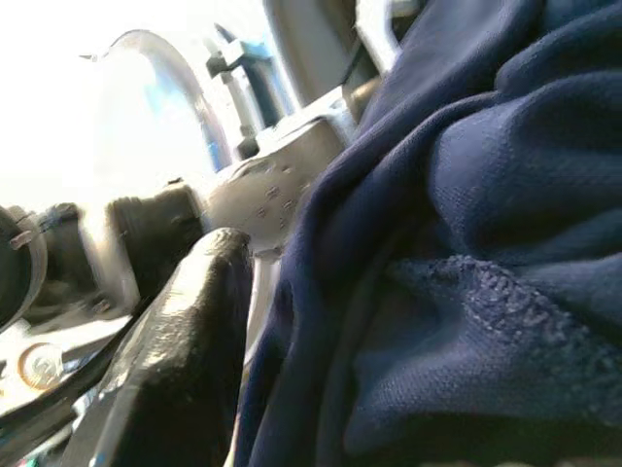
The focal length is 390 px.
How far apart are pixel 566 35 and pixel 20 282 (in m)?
0.18

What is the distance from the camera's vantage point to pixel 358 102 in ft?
0.67

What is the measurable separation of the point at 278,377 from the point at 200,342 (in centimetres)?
2.3

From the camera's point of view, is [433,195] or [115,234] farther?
[115,234]

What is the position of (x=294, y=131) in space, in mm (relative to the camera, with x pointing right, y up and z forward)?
(-10, 50, 202)

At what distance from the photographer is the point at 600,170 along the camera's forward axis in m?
0.05

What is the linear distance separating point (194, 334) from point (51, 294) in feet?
0.41

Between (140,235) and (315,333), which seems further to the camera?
(140,235)

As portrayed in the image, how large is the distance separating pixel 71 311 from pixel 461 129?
160mm

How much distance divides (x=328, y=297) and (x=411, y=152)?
3.5 centimetres

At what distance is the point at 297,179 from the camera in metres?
0.20

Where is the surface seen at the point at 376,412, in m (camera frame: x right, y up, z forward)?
(0.011, -0.031, 0.067)

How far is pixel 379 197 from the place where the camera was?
80mm

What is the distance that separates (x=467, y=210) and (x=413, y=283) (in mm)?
21

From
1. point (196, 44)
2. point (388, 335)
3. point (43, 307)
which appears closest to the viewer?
point (388, 335)

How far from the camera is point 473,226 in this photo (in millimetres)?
63

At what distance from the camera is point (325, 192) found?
89 mm

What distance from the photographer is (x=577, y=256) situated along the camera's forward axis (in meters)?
0.06

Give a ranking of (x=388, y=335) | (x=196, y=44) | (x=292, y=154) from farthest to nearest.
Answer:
(x=196, y=44), (x=292, y=154), (x=388, y=335)

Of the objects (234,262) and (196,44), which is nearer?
(234,262)

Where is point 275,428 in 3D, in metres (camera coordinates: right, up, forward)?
(-0.007, -0.039, 0.076)

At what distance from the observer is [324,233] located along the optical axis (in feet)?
0.28

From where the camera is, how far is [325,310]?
8.3cm
